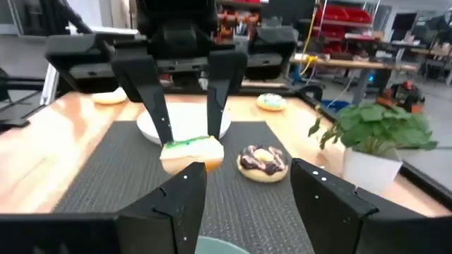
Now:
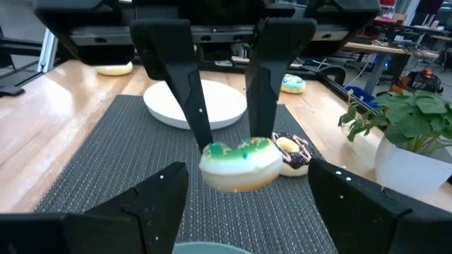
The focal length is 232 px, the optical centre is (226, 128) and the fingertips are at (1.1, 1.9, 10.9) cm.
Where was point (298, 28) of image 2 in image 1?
[232, 58]
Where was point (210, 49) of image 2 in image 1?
[179, 77]
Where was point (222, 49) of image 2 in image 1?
[188, 76]
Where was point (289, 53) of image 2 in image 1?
[229, 76]
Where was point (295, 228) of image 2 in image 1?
[268, 225]
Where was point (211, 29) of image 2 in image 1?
[174, 62]
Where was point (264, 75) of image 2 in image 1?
[211, 93]
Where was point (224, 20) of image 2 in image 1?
[183, 55]
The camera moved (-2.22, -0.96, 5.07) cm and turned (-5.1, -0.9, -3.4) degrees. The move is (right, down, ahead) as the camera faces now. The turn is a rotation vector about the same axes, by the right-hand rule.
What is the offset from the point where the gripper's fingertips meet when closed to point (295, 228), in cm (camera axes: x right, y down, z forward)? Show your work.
Match in image 1: (268, 225)
Lens distortion: small
Without the rotation = (268, 225) rotated by (5.1, 0.9, 3.4) degrees = (265, 204)
Disparity in x = 265 - 295 = -30 px
Pixels from centre = 265 - 226 = 39 px
Depth = (focal length · move right - pixels from centre · move ahead) / disparity = (232 · (-2.22) - 39 · 5.07) / (-30) = (-515.04 - 197.73) / (-30) = -712.77 / (-30) = 23.8 cm
Right of the camera = (x - centre x) · depth / focal length = (295 - 226) · 23.8 / 232 = 7.1 cm
Down from the camera = (y - centre y) · depth / focal length = (228 - 128) · 23.8 / 232 = 10.3 cm
Offset = (right, down, depth) - fingertips = (7.1, 10.3, 23.8) - (1.1, 1.9, 10.9) = (6.0, 8.4, 12.9) cm
Would the fingertips close on that exact spot? no
